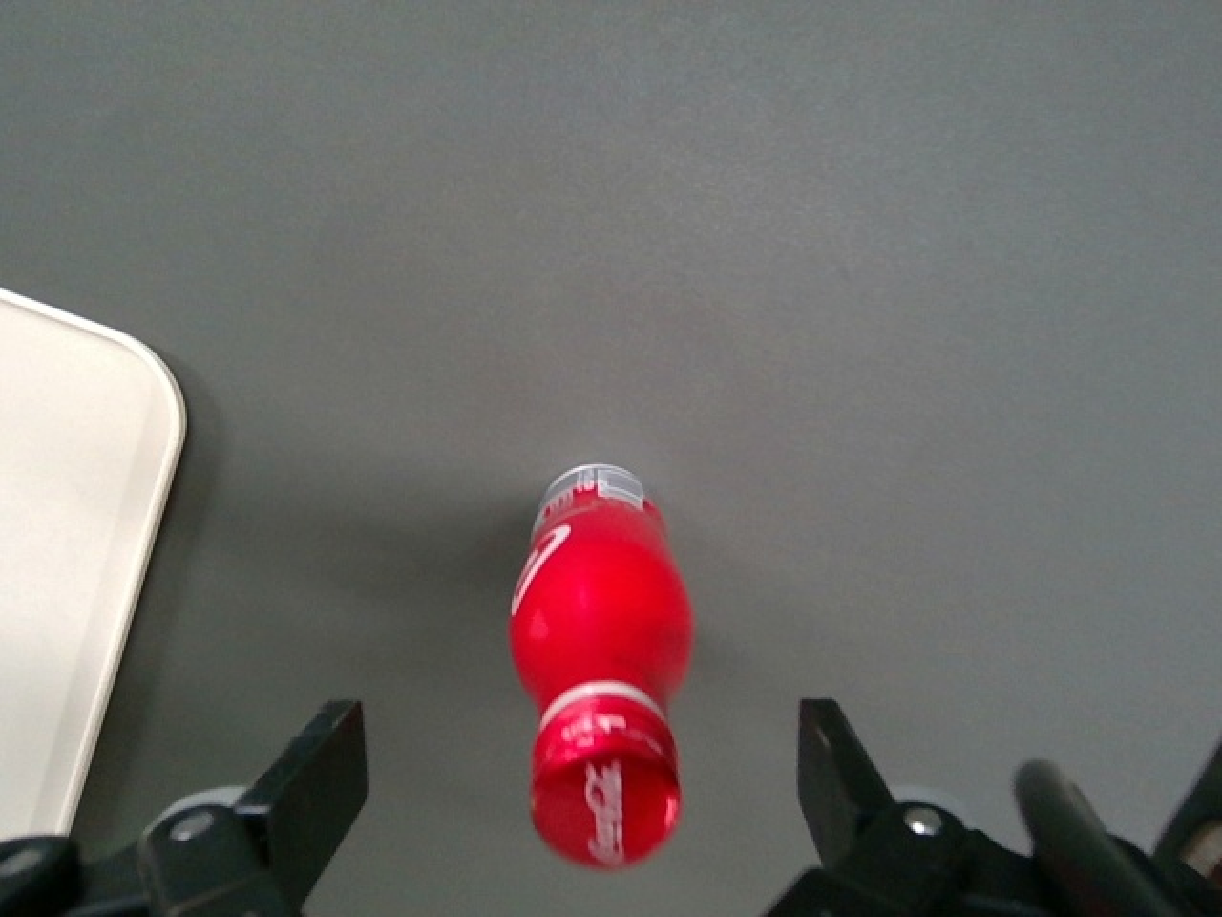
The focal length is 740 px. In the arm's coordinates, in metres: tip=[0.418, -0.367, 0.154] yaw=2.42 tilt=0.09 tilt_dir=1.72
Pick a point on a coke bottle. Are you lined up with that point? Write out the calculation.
Coke bottle: pixel (600, 621)
Going straight down, the gripper lands at: (573, 712)
Error right in the picture: about 0.007 m
Error up in the picture: about 0.014 m
Picture right, in the arm's axes = (cos(yaw), sin(yaw)) = (cos(2.42), sin(2.42)) = (-0.751, 0.661)
Picture up, in the arm's axes = (-sin(yaw), cos(yaw)) = (-0.661, -0.751)
Move = error right * picture right + error up * picture up = 0.007 * (-0.751, 0.661) + 0.014 * (-0.661, -0.751) = (-0.015, -0.006) m
Goal = tip + move = (0.418, -0.367) + (-0.015, -0.006) = (0.403, -0.373) m
Distance to move = sqrt((-0.015)^2 + (-0.006)^2) = 0.016 m
Lined up (within 0.02 m)? 0.016 < 0.02, so yes
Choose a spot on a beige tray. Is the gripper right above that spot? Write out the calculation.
Beige tray: pixel (90, 405)
Going straight down, the gripper lands at: (573, 712)
Error right in the picture: about -0.185 m
Error up in the picture: about 0.053 m
Picture right, in the arm's axes = (cos(yaw), sin(yaw)) = (cos(2.42), sin(2.42)) = (-0.751, 0.661)
Picture up, in the arm's axes = (-sin(yaw), cos(yaw)) = (-0.661, -0.751)
Move = error right * picture right + error up * picture up = -0.185 * (-0.751, 0.661) + 0.053 * (-0.661, -0.751) = (0.104, -0.162) m
Goal = tip + move = (0.418, -0.367) + (0.104, -0.162) = (0.522, -0.529) m
Distance to move = sqrt(0.104^2 + (-0.162)^2) = 0.193 m
Lined up (within 0.02 m)? 0.193 >= 0.02, so no
